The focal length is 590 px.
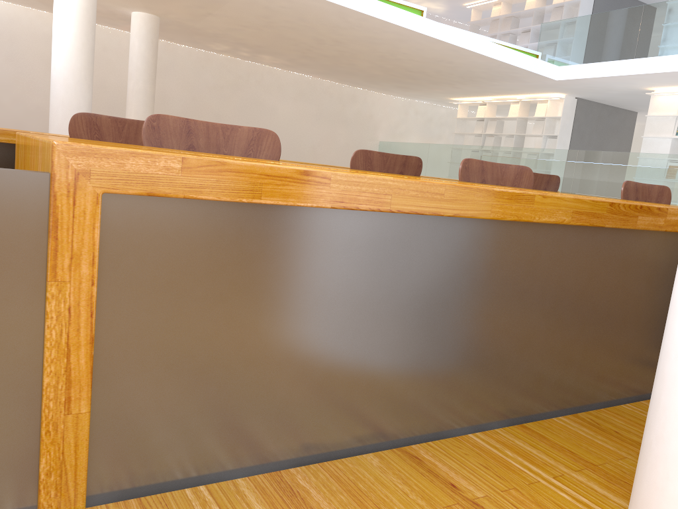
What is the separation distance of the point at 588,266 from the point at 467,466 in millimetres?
452

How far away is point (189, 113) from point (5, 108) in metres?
3.11

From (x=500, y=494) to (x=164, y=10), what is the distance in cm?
944

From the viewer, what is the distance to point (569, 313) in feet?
3.54

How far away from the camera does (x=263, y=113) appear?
40.0 feet

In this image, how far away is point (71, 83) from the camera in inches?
250

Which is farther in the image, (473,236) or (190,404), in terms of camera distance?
(473,236)

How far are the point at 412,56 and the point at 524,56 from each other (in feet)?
5.72

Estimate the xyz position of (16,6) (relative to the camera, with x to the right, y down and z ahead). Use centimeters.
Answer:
(-530, -408, 965)

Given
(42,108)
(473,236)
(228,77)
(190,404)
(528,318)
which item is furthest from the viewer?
(228,77)

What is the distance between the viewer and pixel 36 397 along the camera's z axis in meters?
0.63

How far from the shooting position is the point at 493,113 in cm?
1251

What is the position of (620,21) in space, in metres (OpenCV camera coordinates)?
(4.12, -3.41, 8.61)

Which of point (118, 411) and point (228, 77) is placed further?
point (228, 77)

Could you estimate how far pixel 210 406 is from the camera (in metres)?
0.74

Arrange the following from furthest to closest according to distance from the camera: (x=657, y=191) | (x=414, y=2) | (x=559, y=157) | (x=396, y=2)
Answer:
(x=414, y=2)
(x=559, y=157)
(x=396, y=2)
(x=657, y=191)

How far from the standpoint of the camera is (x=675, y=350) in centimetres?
67

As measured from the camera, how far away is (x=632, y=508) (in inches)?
29.1

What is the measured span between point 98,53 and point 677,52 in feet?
30.2

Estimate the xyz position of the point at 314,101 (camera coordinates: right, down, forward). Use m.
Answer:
(-0.52, -3.32, 12.72)

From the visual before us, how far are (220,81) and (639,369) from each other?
11378 millimetres

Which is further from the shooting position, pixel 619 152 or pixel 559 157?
pixel 559 157

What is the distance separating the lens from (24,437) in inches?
25.0
